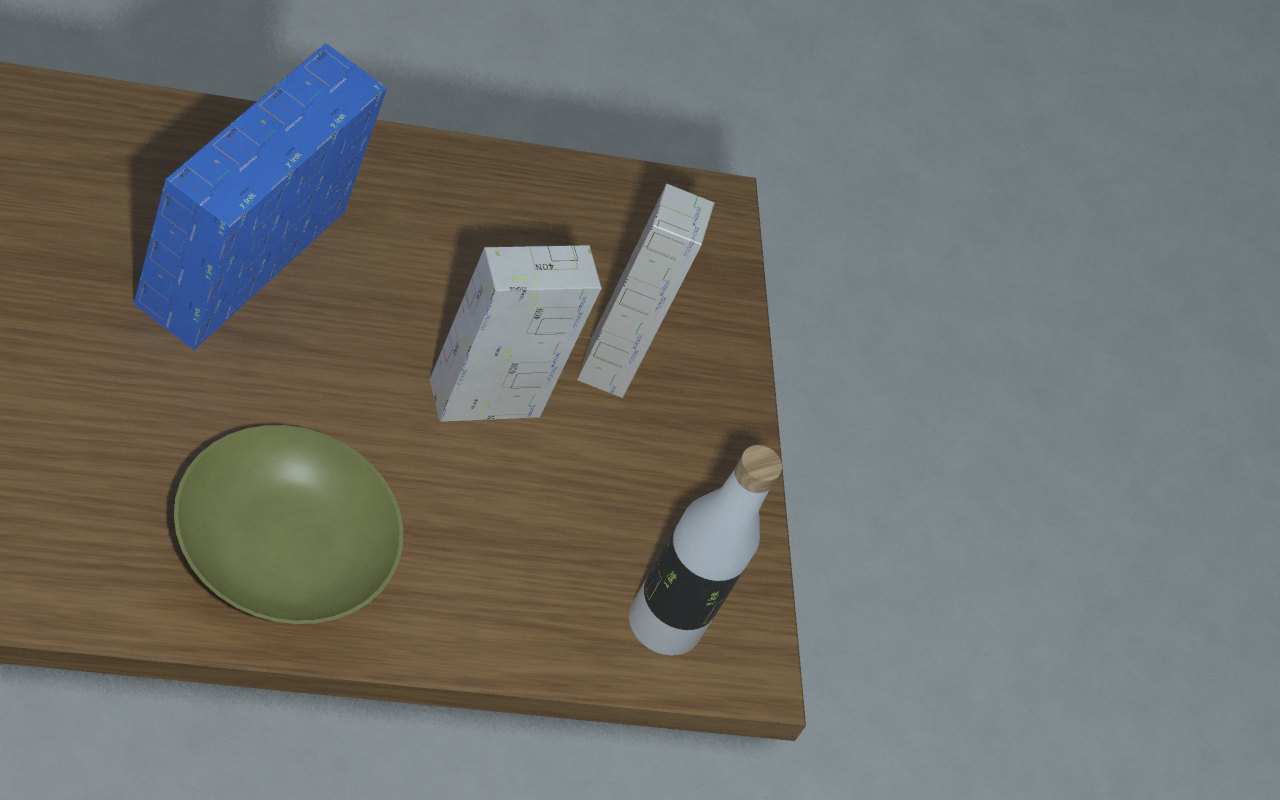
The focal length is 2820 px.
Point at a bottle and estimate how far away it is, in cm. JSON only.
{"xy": [704, 557], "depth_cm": 205.7}
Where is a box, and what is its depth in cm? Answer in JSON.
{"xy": [257, 195], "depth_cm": 209.3}
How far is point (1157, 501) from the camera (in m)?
3.382
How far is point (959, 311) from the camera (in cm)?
345.9
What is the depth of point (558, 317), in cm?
213.8
